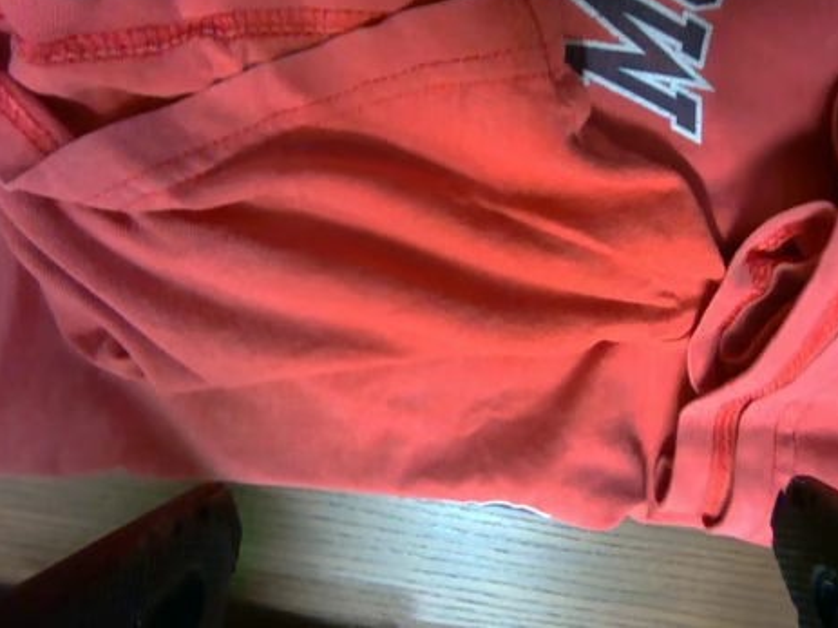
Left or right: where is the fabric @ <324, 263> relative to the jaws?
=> left
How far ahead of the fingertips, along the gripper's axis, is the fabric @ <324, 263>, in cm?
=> 8.1
